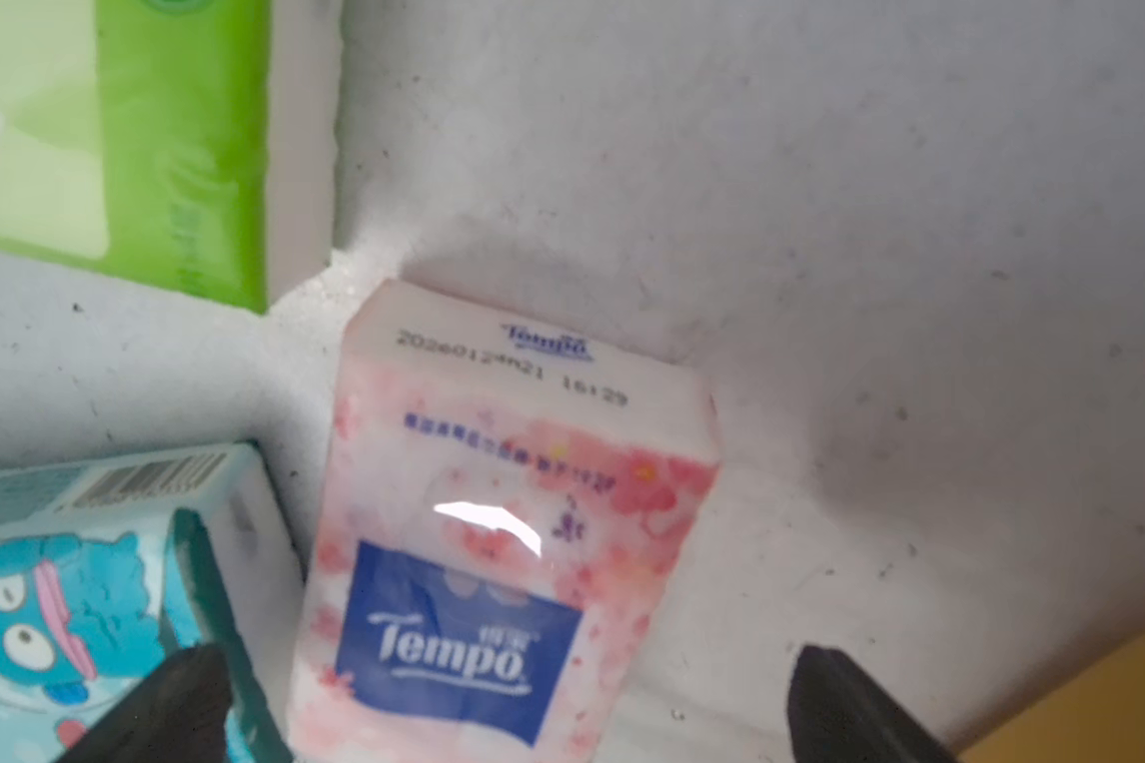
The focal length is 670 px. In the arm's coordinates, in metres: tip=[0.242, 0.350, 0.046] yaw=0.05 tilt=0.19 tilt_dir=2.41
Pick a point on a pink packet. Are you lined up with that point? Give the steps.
Pink packet: at (524, 459)
Going straight down, the gripper lands at: (516, 664)
Offset right in the picture ≈ 0.001 m
Offset up in the picture ≈ 0.031 m
Picture right, in the arm's axes = (cos(yaw), sin(yaw)) = (cos(0.05), sin(0.05)) = (0.999, 0.050)
Picture up, in the arm's axes = (-sin(yaw), cos(yaw)) = (-0.050, 0.999)
Move = offset right × picture right + offset up × picture up = 0.001 × (0.999, 0.050) + 0.031 × (-0.050, 0.999) = (-0.001, 0.031) m
New position = tip + move = (0.242, 0.350) + (-0.001, 0.031) = (0.241, 0.381) m
Distance to move = √((-0.001)² + 0.031²) = 0.031 m
Lined up (within 0.02 m)? 0.031 ≥ 0.02, so no
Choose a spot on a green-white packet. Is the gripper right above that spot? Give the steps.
Green-white packet: at (24, 4)
Going straight down, the gripper lands at: (516, 664)
Offset right in the picture ≈ -0.056 m
Offset up in the picture ≈ 0.083 m
Picture right, in the arm's axes = (cos(yaw), sin(yaw)) = (cos(0.05), sin(0.05)) = (0.999, 0.050)
Picture up, in the arm's axes = (-sin(yaw), cos(yaw)) = (-0.050, 0.999)
Move = offset right × picture right + offset up × picture up = -0.056 × (0.999, 0.050) + 0.083 × (-0.050, 0.999) = (-0.060, 0.080) m
New position = tip + move = (0.242, 0.350) + (-0.060, 0.080) = (0.182, 0.430) m
Distance to move = √((-0.060)² + 0.080²) = 0.100 m
Lined up (within 0.02 m)? 0.100 ≥ 0.02, so no
